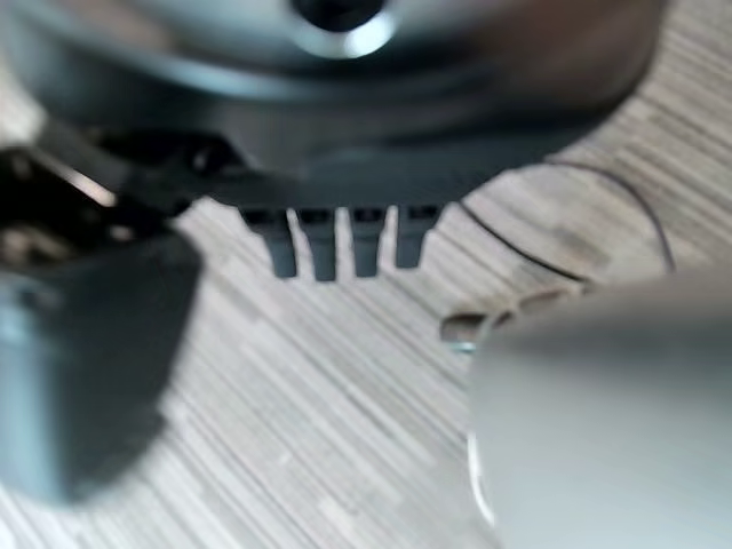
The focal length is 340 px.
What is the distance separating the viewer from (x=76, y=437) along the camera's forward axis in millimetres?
79

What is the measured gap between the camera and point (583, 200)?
533 mm

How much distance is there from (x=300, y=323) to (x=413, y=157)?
609 mm

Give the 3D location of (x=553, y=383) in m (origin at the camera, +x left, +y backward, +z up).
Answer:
(-0.042, -0.077, -0.022)

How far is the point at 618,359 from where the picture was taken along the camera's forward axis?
0.237 feet

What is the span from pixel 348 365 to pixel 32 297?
56.4cm

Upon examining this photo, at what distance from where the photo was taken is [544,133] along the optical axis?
0.052m

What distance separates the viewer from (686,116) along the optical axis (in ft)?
1.640

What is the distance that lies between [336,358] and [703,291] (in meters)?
0.573

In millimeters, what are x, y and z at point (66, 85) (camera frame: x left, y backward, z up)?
(40, -45, 27)

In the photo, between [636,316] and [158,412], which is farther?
[158,412]

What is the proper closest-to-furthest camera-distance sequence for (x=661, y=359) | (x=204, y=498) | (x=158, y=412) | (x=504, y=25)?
(x=504, y=25)
(x=661, y=359)
(x=158, y=412)
(x=204, y=498)

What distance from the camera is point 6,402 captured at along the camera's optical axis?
0.070 meters

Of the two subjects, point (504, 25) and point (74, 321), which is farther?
point (74, 321)

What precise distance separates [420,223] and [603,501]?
0.093 metres

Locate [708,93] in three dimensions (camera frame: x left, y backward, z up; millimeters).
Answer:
(-508, -493, 283)

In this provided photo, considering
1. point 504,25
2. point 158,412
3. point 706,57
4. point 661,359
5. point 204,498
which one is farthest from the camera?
point 204,498

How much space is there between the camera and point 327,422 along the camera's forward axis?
61.1 centimetres

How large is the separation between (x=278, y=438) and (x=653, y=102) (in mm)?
826

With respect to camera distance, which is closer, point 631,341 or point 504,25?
point 504,25

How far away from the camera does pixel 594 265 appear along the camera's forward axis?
0.527 metres

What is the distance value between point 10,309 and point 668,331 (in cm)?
13.0

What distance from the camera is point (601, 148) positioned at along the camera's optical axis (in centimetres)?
52.7
